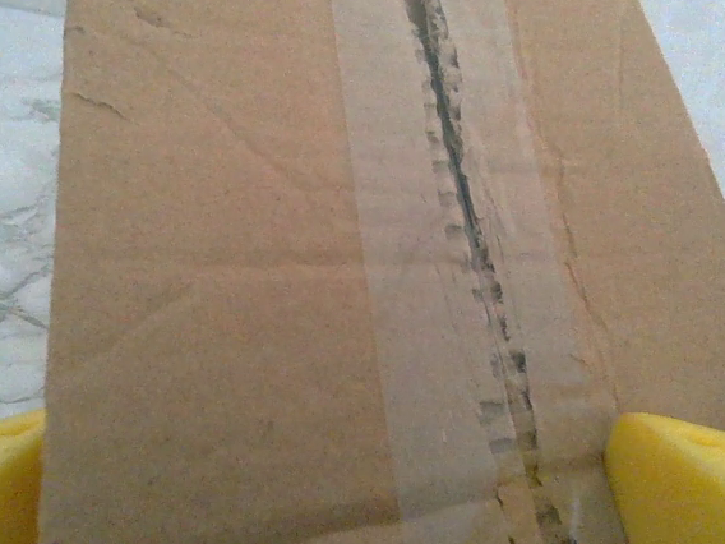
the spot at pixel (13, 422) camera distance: 83 millimetres
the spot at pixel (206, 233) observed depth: 84 millimetres
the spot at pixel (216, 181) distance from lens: 88 millimetres
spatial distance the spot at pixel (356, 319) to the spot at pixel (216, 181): 35 millimetres
